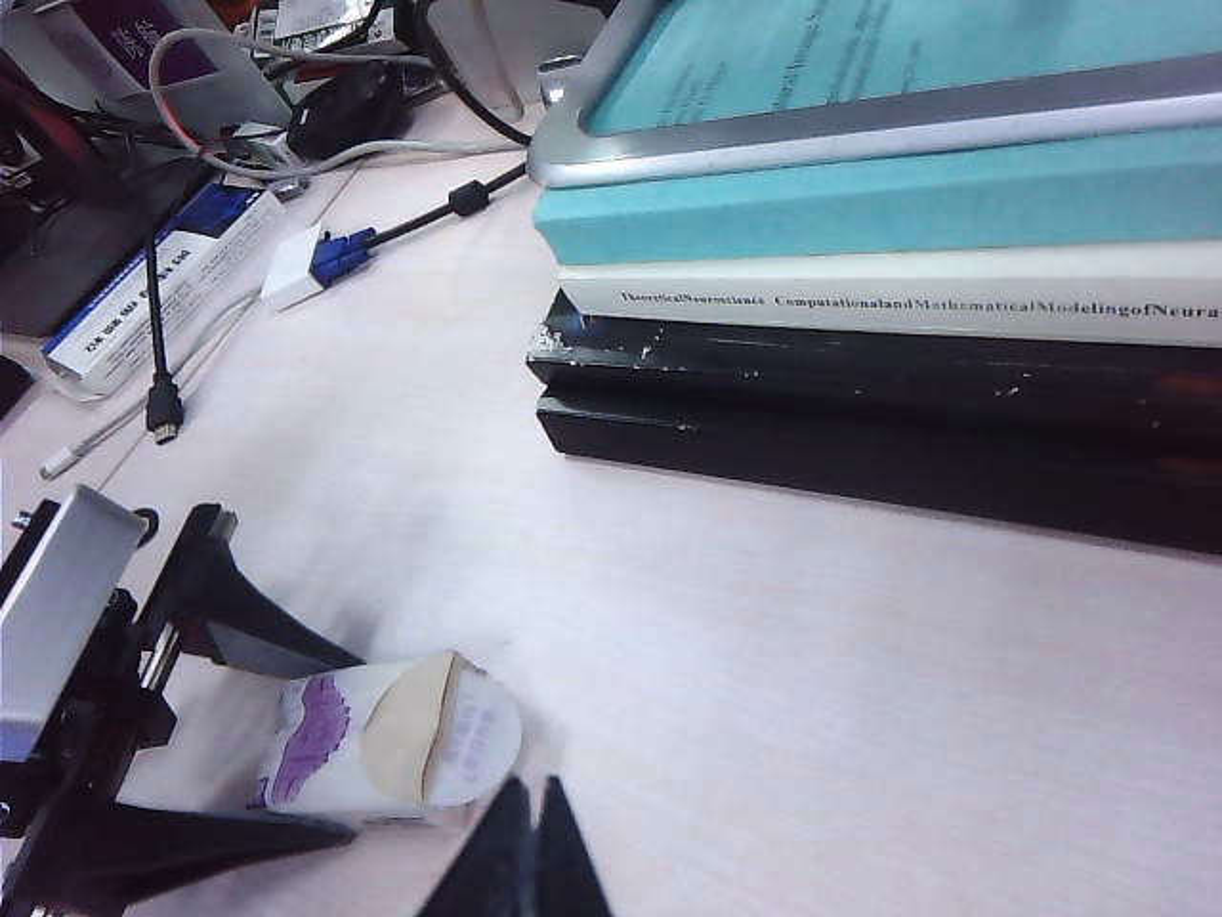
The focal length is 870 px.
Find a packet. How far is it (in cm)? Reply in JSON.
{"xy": [384, 734], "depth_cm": 28.6}
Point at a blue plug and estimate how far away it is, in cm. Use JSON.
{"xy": [335, 255], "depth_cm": 55.1}
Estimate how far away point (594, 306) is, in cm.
33.5
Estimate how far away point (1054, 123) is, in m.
0.222
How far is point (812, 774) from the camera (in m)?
0.251
